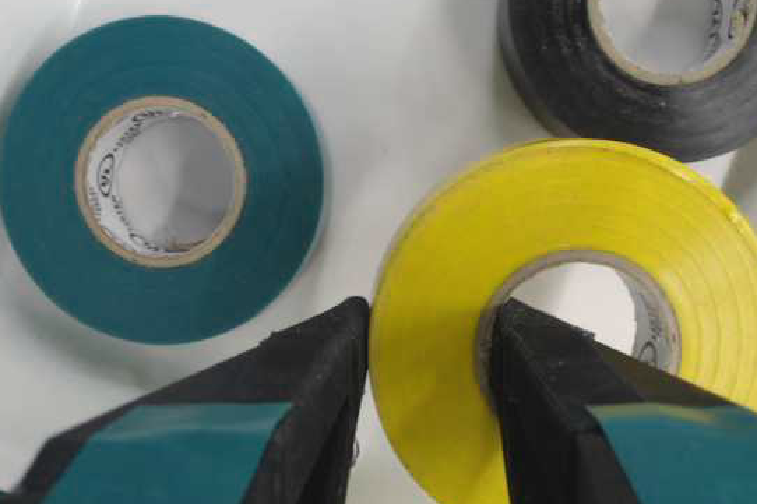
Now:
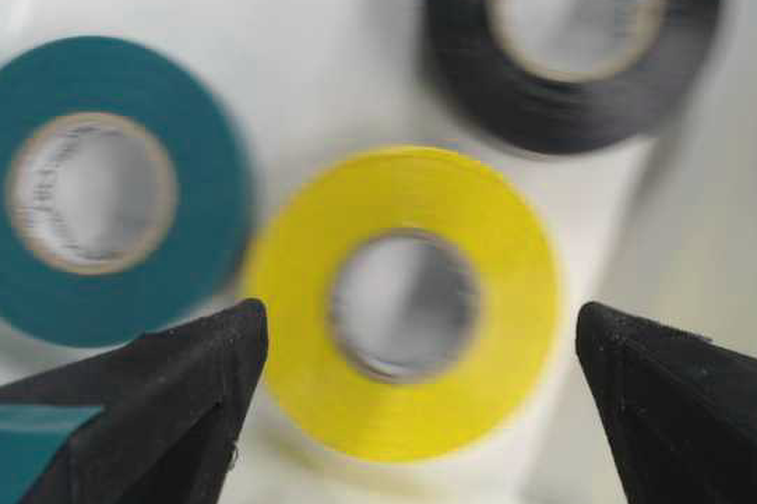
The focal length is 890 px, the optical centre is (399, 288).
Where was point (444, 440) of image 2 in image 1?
hidden
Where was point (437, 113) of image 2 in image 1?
[520, 111]
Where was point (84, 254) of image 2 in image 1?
[148, 245]
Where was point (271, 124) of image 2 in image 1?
[346, 116]
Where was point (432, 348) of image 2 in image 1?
hidden
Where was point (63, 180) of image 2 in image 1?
[122, 165]
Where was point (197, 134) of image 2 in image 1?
[275, 124]
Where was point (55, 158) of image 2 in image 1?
[120, 142]
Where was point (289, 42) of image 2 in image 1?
[369, 30]
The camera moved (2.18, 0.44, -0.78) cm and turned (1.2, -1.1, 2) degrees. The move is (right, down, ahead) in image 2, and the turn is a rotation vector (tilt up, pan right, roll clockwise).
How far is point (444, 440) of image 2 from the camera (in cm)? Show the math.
Match in image 1: hidden, so can't triangulate
Depth by eye ≈ 20.6 cm
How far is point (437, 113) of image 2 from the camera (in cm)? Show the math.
Match in image 1: (520, 111)
Lens distortion: small
Corrected for the turn = (520, 111) rotated by (-1.2, 1.1, -2) degrees = (531, 125)
Parallax in x = 531 − 437 = 94 px
Pixels from centre = 531 − 399 = 132 px
Depth = (focal length × move right − pixels from centre × move ahead) / parallax = (890 × 2.18 − 132 × (-0.78)) / 94 = (1940.2 − (-102.96)) / 94 = 2043.16 / 94 = 21.7 cm
